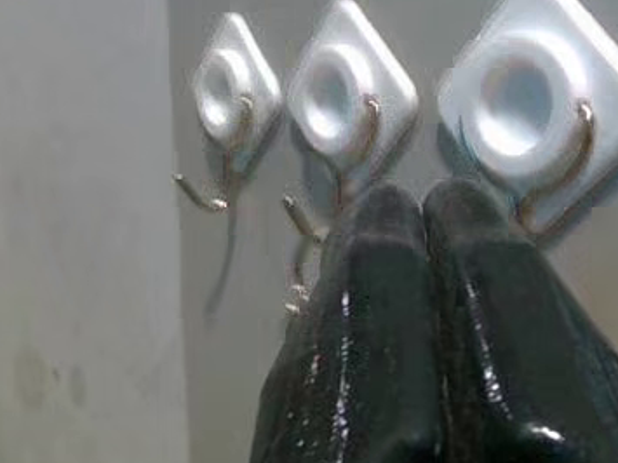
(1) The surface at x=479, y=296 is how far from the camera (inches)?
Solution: 2.7
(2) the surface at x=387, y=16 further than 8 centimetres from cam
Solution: yes
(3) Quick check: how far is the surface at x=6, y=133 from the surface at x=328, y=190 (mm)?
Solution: 345
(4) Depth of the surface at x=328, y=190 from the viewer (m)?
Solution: 0.191
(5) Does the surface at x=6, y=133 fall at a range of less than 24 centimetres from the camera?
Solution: no
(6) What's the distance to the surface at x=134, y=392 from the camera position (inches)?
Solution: 13.1
